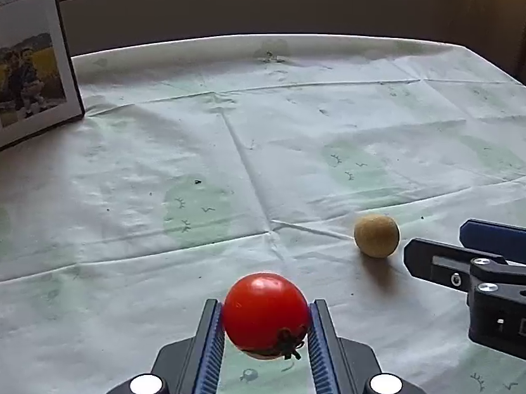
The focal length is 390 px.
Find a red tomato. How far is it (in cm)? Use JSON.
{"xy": [265, 315], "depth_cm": 11.0}
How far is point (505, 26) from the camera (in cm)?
71.0
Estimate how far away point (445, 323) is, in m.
0.190
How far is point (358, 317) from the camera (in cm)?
19.4
